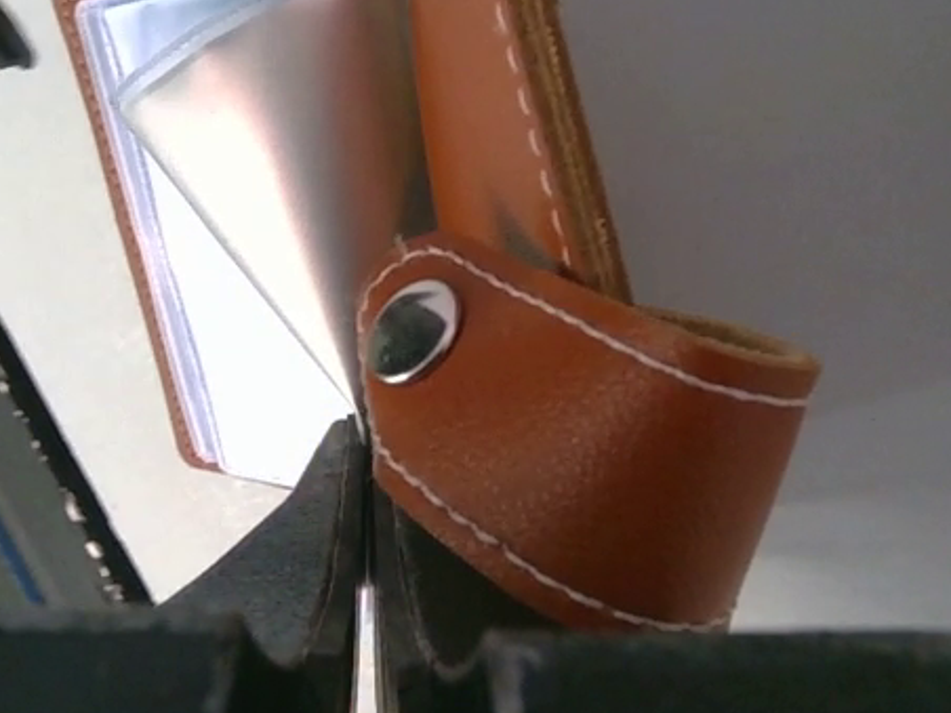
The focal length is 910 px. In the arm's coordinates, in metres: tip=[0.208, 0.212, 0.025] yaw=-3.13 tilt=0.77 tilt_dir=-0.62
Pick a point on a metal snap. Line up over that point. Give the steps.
Metal snap: pixel (423, 314)
Where the gripper would land: (428, 397)
Offset right in the picture ≈ 0.032 m
Offset up in the picture ≈ 0.044 m
Picture right, in the arm's axes = (cos(yaw), sin(yaw)) = (cos(-3.13), sin(-3.13)) = (-1.000, -0.012)
Picture up, in the arm's axes = (-sin(yaw), cos(yaw)) = (0.012, -1.000)
Move = offset right × picture right + offset up × picture up = 0.032 × (-1.000, -0.012) + 0.044 × (0.012, -1.000) = (-0.031, -0.044) m
New position = tip + move = (0.208, 0.212) + (-0.031, -0.044) = (0.177, 0.168) m
Length of the move = √((-0.031)² + (-0.044)²) = 0.054 m
Lined up before moving (within 0.02 m)? 0.054 ≥ 0.02, so no
